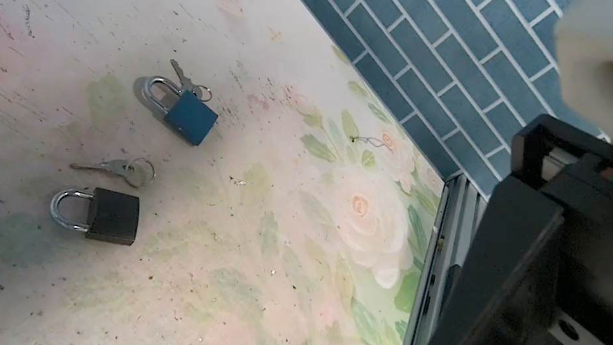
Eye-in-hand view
Query: Edge to edge, how wide is the dark padlock at (112, 207)? Answer in millimetres.
Result: 30
Query: Along the viewing direction, how far away is the dark padlock at (112, 207)? Answer in millimetres.
Result: 291
